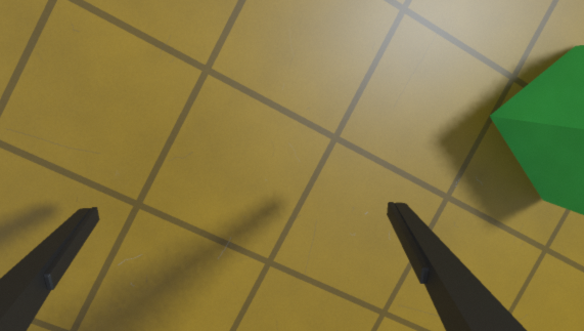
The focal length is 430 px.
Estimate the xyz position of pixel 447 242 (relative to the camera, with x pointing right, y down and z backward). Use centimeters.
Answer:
(7.0, 3.4, -20.2)

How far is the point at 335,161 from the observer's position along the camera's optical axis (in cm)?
18.2

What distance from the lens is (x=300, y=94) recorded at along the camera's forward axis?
0.173 metres

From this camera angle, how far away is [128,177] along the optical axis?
16.5 centimetres

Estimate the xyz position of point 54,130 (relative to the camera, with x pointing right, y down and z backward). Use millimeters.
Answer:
(-89, -13, -155)

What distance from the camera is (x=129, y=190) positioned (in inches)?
6.52

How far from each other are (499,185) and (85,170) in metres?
0.179

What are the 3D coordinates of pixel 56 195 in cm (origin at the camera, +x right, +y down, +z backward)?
(-9.0, 1.1, -16.0)

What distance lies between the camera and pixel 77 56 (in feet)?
0.496

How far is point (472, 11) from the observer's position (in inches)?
7.15

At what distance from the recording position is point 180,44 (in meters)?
0.158

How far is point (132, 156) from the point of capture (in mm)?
163

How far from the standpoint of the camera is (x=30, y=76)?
5.87 inches
